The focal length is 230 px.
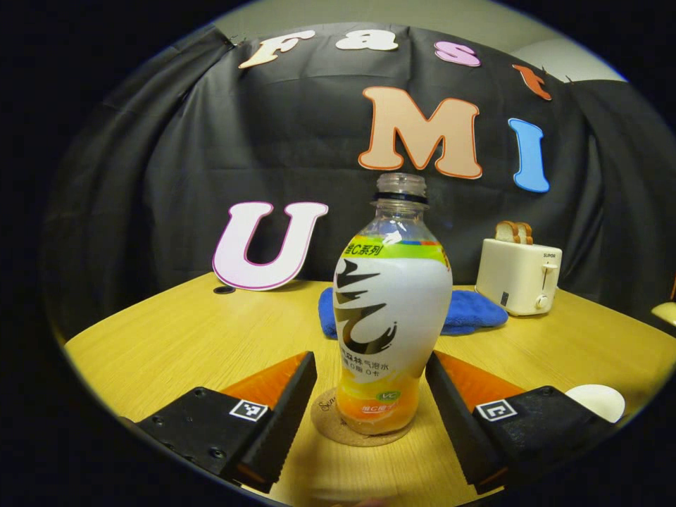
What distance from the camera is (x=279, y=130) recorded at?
57.4 cm

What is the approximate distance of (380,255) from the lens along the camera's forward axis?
0.09 m

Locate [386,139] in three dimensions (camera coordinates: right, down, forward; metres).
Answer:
(0.120, -0.358, 0.539)

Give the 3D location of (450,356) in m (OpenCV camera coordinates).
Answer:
(0.070, 0.076, 0.118)

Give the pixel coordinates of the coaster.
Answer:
(337, 426)

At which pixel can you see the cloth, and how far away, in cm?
[468,313], 30.6 cm

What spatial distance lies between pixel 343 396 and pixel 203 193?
2.393 ft

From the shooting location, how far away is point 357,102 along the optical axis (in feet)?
1.73

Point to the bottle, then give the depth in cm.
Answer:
(393, 310), 8.7 cm

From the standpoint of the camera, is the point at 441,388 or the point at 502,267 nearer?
the point at 441,388

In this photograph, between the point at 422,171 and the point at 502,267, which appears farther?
the point at 422,171

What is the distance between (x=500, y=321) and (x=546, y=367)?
0.14m

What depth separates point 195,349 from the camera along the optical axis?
0.23 m

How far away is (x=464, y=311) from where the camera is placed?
31.3cm

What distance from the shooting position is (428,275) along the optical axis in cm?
8.7

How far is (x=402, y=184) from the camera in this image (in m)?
0.09

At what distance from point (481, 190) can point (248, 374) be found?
71.5 centimetres

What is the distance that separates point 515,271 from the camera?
1.093 ft

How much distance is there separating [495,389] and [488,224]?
625mm

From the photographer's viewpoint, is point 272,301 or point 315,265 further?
point 315,265
